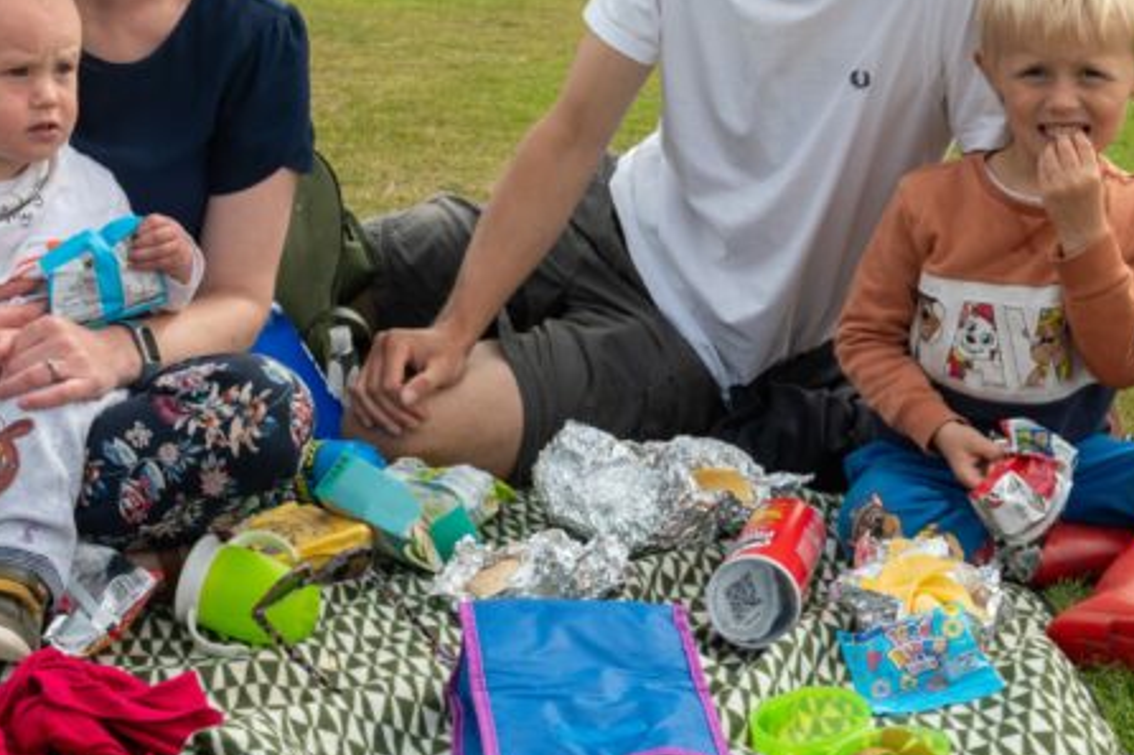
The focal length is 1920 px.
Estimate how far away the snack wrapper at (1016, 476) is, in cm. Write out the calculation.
Edge pixels: (1049, 428), (997, 544)
Actual span ≈ 20.9 cm
Span in pixels = √((1049 - 997)² + (544 - 428)²) = 127 px
Depth = focal length · actual span / span in pixels = 1920 · 20.9 / 127 = 316.0 cm
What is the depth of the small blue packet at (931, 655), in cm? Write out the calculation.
Edge pixels: (851, 685), (982, 647)
Actual span ≈ 20.3 cm
Span in pixels = √((982 - 851)² + (685 - 647)²) = 136 px
Depth = focal length · actual span / span in pixels = 1920 · 20.3 / 136 = 286.6 cm
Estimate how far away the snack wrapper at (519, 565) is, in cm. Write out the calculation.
Edge pixels: (435, 574), (630, 567)
Actual span ≈ 32.3 cm
Span in pixels = √((630 - 435)² + (574 - 567)²) = 195 px
Depth = focal length · actual span / span in pixels = 1920 · 32.3 / 195 = 318.0 cm
